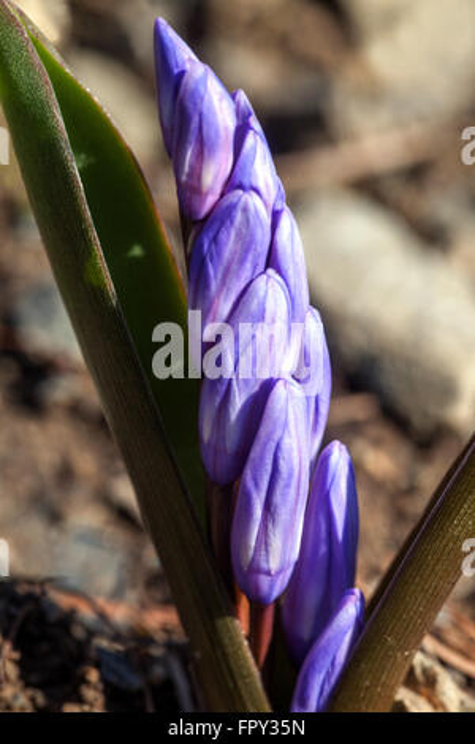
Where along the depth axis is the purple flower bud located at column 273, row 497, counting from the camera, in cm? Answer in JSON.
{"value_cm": 10}

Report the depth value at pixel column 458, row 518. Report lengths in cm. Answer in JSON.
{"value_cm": 10}

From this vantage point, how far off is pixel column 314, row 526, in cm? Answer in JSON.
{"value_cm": 10}

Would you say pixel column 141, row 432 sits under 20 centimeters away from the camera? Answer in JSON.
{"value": true}

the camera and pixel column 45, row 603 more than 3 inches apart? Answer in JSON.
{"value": true}

